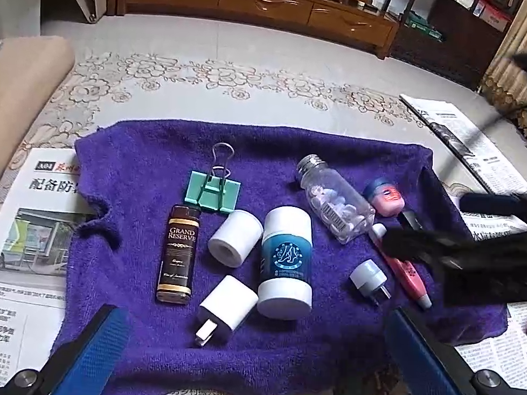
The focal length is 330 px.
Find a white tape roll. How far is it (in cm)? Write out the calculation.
Position in the image: (235, 238)
Endpoints: (218, 261), (254, 216)
Span in the image = sqrt((254 - 218)^2 + (261 - 216)^2) = 58 px
Real span ≈ 4.1 cm
Distance = focal length * real span / span in the image = 330 * 4.1 / 58 = 23.3 cm
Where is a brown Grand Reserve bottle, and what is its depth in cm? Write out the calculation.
Position in the image: (178, 255)
Endpoints: (162, 252), (194, 256)
Span in the image = sqrt((194 - 162)^2 + (256 - 252)^2) = 32 px
Real span ≈ 2.3 cm
Distance = focal length * real span / span in the image = 330 * 2.3 / 32 = 23.7 cm
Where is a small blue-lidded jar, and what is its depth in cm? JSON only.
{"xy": [386, 195], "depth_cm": 30.6}
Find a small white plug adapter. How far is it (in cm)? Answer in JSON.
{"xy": [368, 277], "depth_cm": 23.7}
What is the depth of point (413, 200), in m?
0.339
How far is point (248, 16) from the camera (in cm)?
174.0
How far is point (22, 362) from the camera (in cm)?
16.0
